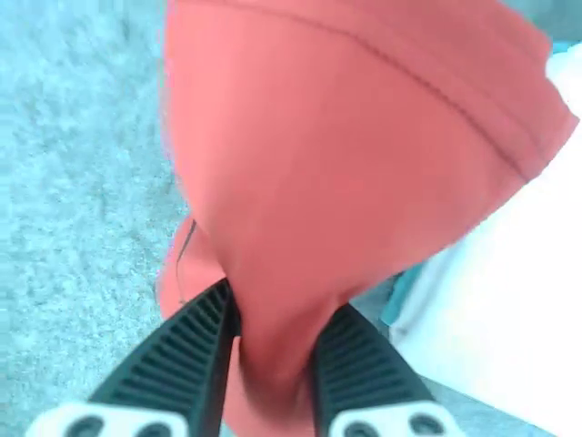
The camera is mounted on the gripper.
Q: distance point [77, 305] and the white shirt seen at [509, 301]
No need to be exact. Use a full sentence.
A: The distance of point [77, 305] from the white shirt seen at [509, 301] is about 0.25 m.
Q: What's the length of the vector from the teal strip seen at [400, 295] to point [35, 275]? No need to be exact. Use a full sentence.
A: Going straight from the teal strip seen at [400, 295] to point [35, 275] covers 0.22 m.
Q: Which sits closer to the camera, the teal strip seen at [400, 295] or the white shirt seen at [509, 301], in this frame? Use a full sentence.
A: Checking the teal strip seen at [400, 295] against the white shirt seen at [509, 301], the one with less depth is the white shirt.
